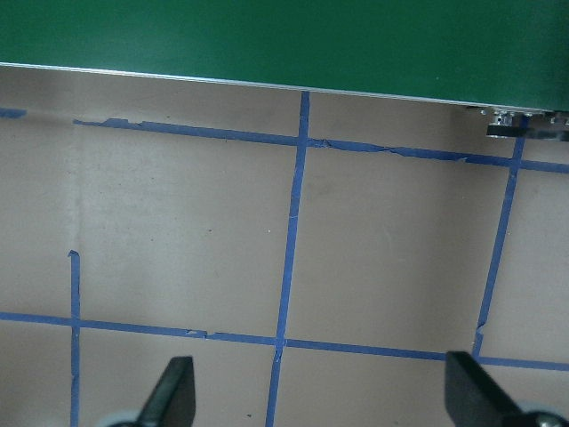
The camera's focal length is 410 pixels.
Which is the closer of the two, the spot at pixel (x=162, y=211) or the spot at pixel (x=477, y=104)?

the spot at pixel (x=477, y=104)

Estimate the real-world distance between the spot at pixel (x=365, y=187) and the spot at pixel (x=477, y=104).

5.6 in

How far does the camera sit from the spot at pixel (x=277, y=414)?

20.5 in

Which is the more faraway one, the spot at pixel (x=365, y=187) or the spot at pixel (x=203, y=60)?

the spot at pixel (x=365, y=187)

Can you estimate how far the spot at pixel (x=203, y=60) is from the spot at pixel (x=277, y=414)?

16.7 in

